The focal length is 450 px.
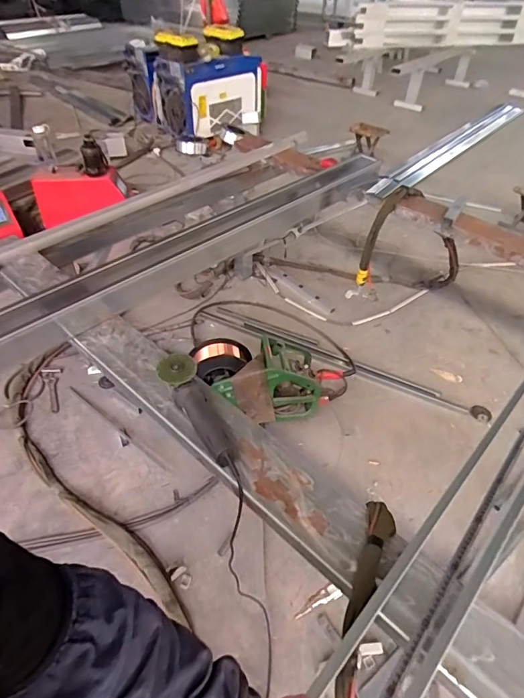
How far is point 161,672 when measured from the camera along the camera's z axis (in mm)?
423

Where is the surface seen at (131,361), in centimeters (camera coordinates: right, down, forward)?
(-34.3, 3.2, 116.9)

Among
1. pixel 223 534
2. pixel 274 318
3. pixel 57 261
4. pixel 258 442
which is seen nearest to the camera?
pixel 258 442

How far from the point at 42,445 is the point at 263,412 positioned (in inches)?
33.50

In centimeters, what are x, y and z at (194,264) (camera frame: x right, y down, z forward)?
(-20.8, -25.9, 137.7)

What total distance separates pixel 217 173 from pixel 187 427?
1.291m

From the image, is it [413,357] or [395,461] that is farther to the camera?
[413,357]

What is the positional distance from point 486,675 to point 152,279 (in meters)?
1.146

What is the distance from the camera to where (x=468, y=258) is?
2.612 m

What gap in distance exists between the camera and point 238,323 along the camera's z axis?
2230mm

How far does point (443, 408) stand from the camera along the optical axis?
1924 mm

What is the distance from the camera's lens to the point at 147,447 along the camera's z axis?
171.9cm

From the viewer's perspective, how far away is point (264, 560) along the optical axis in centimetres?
145.7

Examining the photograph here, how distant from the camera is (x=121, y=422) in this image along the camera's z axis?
177.4 centimetres

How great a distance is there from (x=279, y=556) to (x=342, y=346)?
1.042 m

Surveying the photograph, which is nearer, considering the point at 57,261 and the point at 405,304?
the point at 57,261

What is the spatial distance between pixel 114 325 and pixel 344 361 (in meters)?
1.189

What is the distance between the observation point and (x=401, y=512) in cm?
158.1

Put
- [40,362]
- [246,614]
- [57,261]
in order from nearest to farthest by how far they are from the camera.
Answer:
1. [246,614]
2. [57,261]
3. [40,362]

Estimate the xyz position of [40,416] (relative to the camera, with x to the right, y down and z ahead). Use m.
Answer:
(-0.882, 0.268, 1.779)

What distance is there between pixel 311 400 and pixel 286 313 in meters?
0.720

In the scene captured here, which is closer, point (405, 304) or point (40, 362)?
point (40, 362)

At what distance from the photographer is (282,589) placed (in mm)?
1401
